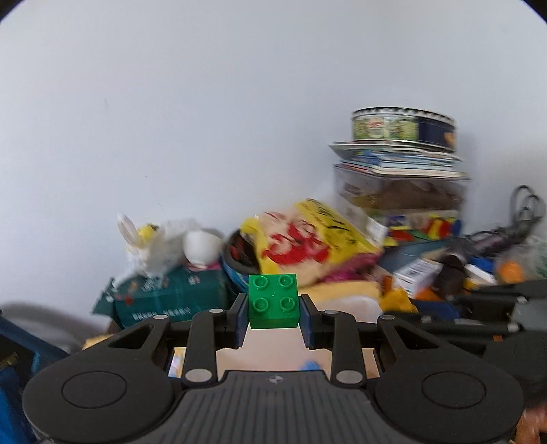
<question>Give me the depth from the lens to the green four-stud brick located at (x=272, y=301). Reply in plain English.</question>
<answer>Measured from the camera, the green four-stud brick located at (x=272, y=301) is 5.5 inches away.</answer>
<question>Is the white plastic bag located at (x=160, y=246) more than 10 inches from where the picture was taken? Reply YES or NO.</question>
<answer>YES</answer>
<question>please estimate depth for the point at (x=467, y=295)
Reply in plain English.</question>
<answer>The point at (x=467, y=295) is at a depth of 5.7 inches.</answer>
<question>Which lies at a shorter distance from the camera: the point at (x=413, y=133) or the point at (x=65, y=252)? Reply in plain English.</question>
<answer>Of the point at (x=413, y=133) and the point at (x=65, y=252), nearest the camera position is the point at (x=413, y=133).</answer>
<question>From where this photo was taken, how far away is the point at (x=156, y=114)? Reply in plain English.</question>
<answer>The distance between the lens and the point at (x=156, y=114) is 20.6 inches.</answer>
